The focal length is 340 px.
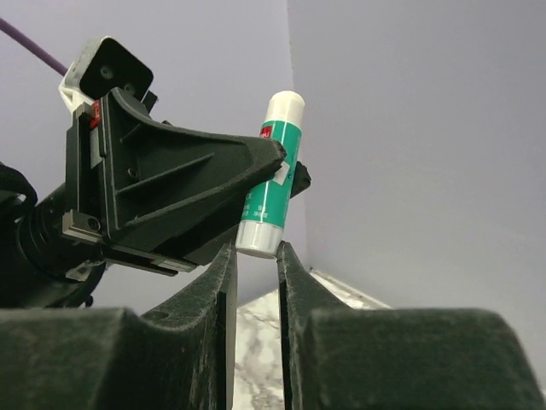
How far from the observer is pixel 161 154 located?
0.173 meters

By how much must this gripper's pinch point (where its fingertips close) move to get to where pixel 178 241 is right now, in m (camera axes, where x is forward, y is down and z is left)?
(0.030, -0.001, 0.046)

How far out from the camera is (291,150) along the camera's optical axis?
151 mm

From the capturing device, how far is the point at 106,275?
0.634 m

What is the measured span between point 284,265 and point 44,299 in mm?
183

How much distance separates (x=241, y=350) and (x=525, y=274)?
0.502 m

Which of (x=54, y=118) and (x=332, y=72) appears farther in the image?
(x=332, y=72)

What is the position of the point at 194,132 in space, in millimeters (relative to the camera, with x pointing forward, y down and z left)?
(163, -36, 40)

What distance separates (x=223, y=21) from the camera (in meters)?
0.660

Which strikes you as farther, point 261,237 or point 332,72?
point 332,72

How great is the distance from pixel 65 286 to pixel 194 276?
0.552m

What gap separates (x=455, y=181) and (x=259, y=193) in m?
0.508

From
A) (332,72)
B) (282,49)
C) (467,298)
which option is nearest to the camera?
(467,298)

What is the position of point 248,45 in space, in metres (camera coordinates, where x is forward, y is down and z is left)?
(0.703, -0.342, 0.057)

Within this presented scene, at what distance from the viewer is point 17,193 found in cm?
20.3

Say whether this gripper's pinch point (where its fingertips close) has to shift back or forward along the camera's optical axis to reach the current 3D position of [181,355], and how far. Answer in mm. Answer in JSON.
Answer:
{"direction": "back", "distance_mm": 101}

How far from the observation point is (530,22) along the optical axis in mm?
420

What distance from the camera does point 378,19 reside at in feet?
1.910

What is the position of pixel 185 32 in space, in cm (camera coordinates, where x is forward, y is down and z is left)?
(62.2, -32.7, 16.9)

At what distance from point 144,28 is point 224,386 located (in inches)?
25.64

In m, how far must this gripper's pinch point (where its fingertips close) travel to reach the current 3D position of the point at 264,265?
0.726

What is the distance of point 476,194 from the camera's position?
0.527 meters

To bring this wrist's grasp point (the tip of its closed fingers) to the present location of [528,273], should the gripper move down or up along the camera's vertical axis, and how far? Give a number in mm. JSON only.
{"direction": "down", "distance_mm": 80}

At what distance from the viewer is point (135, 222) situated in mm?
147

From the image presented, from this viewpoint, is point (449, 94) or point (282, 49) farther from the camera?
point (282, 49)

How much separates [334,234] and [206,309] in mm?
771

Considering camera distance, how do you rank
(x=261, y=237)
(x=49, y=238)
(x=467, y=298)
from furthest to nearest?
(x=467, y=298), (x=49, y=238), (x=261, y=237)
